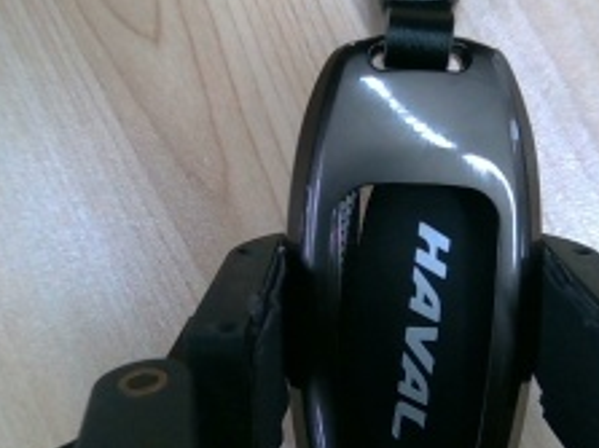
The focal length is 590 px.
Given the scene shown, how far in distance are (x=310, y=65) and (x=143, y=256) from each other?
0.057 m

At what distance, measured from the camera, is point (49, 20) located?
0.468 ft

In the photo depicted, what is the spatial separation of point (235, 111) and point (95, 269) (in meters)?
0.049

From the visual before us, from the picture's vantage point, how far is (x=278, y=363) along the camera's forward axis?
0.268 ft

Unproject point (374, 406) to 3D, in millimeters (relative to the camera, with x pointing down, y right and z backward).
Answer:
(26, 11, -81)

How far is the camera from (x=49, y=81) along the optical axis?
5.61 inches

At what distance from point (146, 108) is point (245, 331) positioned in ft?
0.277

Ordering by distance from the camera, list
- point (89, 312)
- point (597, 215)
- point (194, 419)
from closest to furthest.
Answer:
point (194, 419)
point (597, 215)
point (89, 312)

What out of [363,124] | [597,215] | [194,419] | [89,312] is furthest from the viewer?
[89,312]

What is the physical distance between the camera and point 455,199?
0.078 m

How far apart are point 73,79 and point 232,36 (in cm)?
3.8

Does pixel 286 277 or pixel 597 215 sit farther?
pixel 597 215

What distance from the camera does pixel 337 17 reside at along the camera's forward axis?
130 millimetres

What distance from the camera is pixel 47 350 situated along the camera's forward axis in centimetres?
14.2

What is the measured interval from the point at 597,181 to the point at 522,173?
0.177 ft

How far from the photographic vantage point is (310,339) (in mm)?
83

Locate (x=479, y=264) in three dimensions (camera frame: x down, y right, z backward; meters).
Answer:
(0.006, 0.025, -0.078)

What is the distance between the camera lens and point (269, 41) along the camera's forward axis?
13.3 cm

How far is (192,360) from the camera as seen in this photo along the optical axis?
69mm

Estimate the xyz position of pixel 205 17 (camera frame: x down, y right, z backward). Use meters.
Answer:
(-0.046, -0.021, -0.136)

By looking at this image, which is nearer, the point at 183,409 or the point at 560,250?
the point at 183,409

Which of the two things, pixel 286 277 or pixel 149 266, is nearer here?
pixel 286 277

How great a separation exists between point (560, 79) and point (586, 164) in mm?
19
